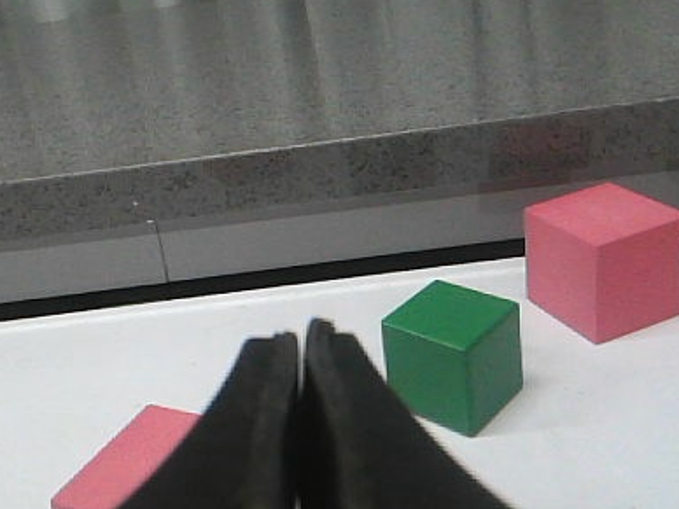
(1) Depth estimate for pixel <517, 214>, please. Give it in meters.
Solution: It's 0.565 meters away.
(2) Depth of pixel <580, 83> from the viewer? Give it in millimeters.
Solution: Around 570 millimeters.
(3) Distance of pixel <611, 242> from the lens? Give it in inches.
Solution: 17.7 inches.
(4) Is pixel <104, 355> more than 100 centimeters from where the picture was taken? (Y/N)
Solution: N
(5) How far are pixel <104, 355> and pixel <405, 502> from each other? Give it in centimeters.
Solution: 46.8 centimeters or so.
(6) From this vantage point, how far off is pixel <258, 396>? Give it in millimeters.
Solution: Maybe 102 millimeters.
